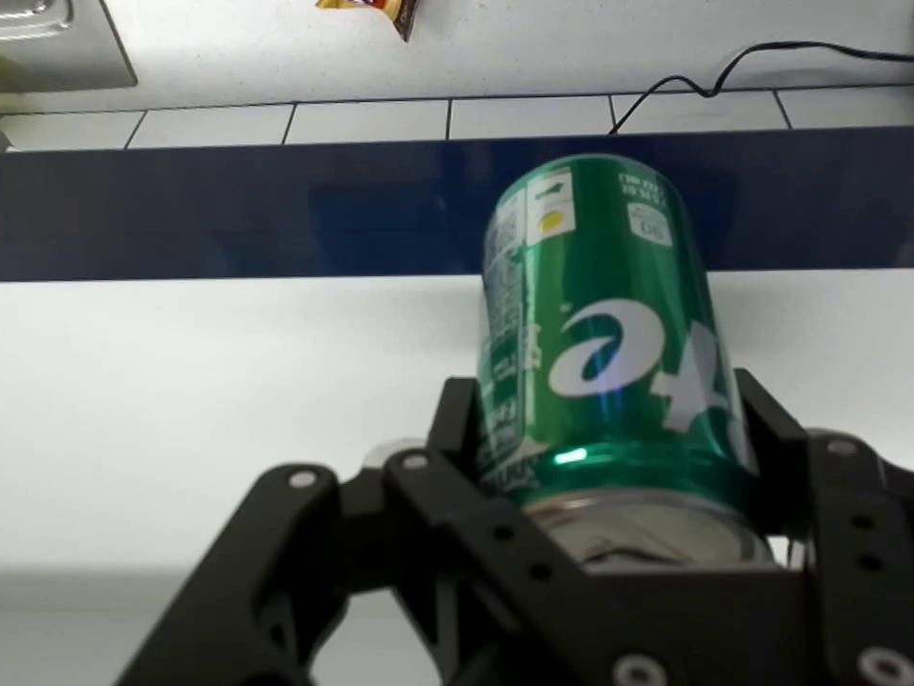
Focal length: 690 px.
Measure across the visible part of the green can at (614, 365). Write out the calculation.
True size ≈ 5.1 cm
Opposite edges: (480, 387), (722, 349)
Apparent size = √((722 − 480)² + (387 − 349)²) = 245 px
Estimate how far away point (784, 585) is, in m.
0.091
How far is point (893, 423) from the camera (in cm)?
26.3
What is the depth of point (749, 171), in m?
0.244
